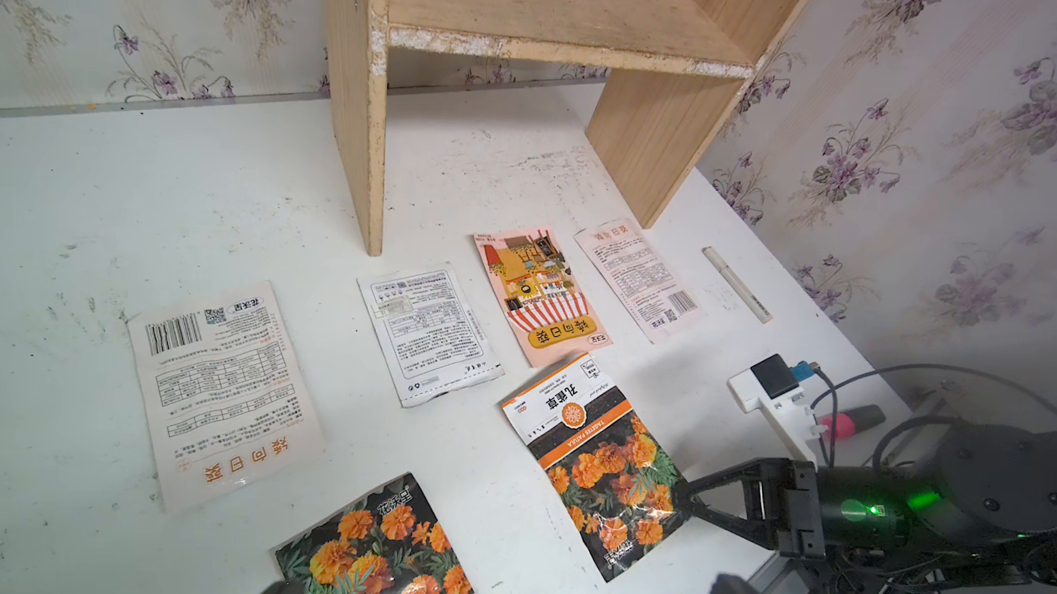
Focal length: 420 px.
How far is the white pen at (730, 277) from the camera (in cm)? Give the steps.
Actual span: about 13.1 cm
Opposite edges: (705, 248), (768, 320)
Apparent span = sqrt((768 - 705)^2 + (320 - 248)^2) = 96 px
Depth = focal length * actual span / apparent span = 420 * 13.1 / 96 = 57.3 cm
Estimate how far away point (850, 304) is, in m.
0.68
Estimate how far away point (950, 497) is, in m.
0.26
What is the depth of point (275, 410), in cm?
35.3
